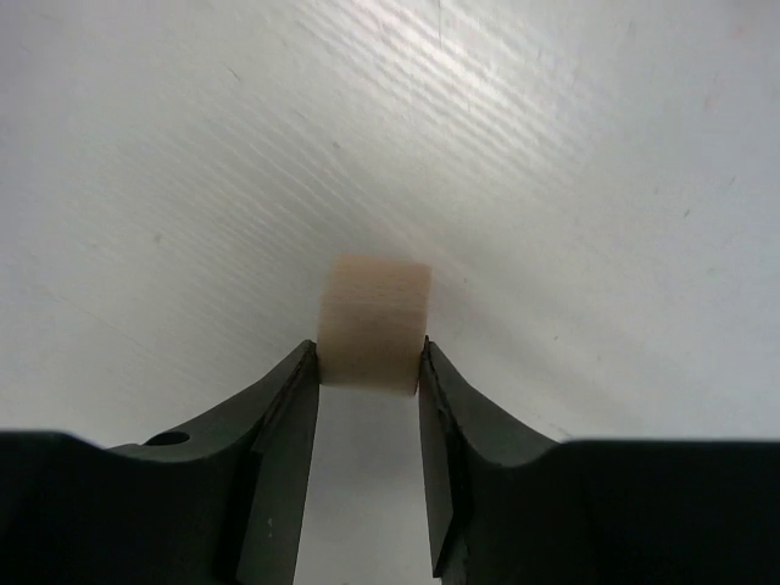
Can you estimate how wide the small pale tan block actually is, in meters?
around 0.030 m

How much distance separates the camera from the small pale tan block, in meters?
around 0.133 m

